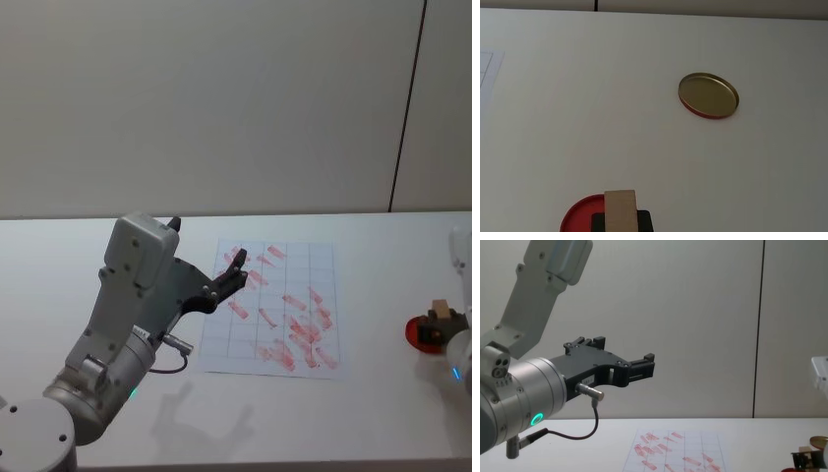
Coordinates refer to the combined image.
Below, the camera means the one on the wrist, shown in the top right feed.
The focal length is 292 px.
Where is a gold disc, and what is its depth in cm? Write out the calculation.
Pixel: (708, 95)
Endpoints: (679, 84), (737, 107)
Apparent size = √((737 − 679)² + (107 − 84)²) = 62 px
True size ≈ 6.9 cm
Distance = focal length × true size / apparent size = 292 × 6.9 / 62 = 32.5 cm
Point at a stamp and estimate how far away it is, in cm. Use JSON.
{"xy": [621, 230], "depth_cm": 16.7}
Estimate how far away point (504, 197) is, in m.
0.25
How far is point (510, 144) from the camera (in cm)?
26.9
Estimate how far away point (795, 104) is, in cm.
33.9
